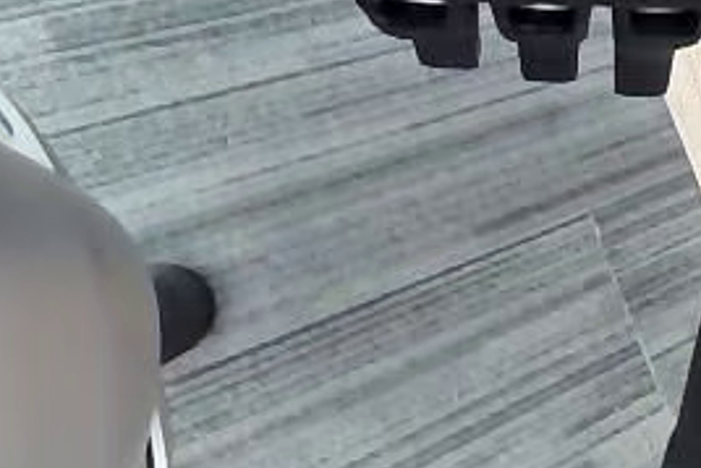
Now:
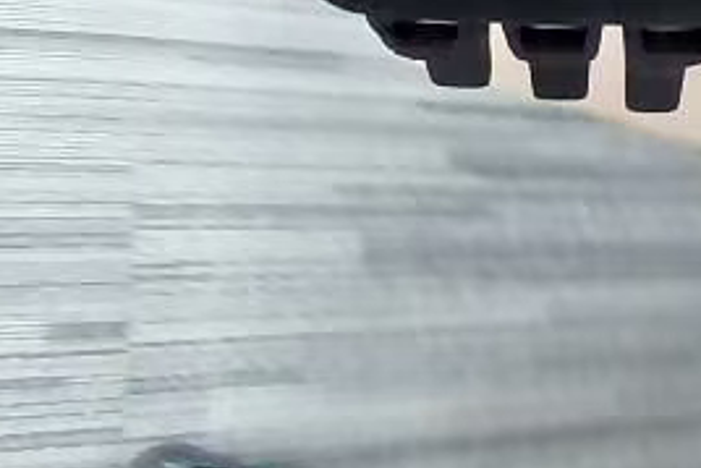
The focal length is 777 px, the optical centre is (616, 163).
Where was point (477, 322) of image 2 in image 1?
[216, 90]
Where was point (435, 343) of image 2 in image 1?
[173, 122]
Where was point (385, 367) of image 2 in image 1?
[123, 159]
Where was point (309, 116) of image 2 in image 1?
out of view
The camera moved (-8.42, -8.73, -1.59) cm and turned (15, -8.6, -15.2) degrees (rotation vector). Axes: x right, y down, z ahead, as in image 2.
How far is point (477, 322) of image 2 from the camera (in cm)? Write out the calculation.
In image 1: (216, 90)
Lens distortion: small
Corrected for the turn = (216, 90) rotated by (-15, 8.6, 15.2) degrees = (359, 209)
Disparity in x = 359 − 477 = -118 px
Pixels from centre = 359 − 616 = -257 px
Depth = (focal length × move right − pixels from centre × move ahead) / disparity = (777 × (-8.42) − (-257) × (-1.59)) / (-118) = (-6542.34 − 408.63) / (-118) = -6950.97 / (-118) = 58.9 cm
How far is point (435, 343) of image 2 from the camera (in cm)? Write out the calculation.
In image 1: (173, 122)
Lens distortion: small
Corrected for the turn = (173, 122) rotated by (-15, 8.6, 15.2) degrees = (313, 228)
Disparity in x = 313 − 435 = -122 px
Pixels from centre = 313 − 616 = -303 px
Depth = (focal length × move right − pixels from centre × move ahead) / disparity = (777 × (-8.42) − (-303) × (-1.59)) / (-122) = (-6542.34 − 481.77) / (-122) = -7024.11 / (-122) = 57.6 cm
